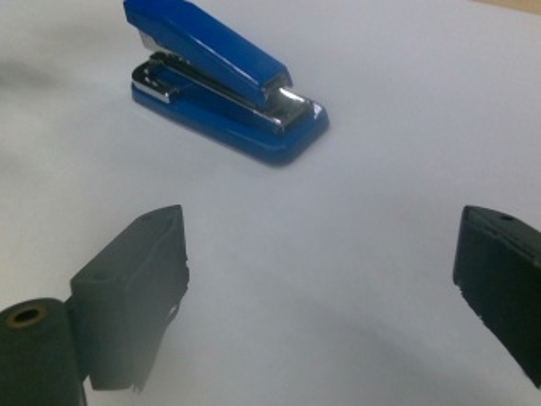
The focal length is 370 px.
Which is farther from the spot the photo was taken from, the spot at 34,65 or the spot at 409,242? spot at 34,65
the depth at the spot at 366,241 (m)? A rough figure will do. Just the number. 0.16
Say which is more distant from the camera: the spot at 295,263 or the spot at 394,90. spot at 394,90
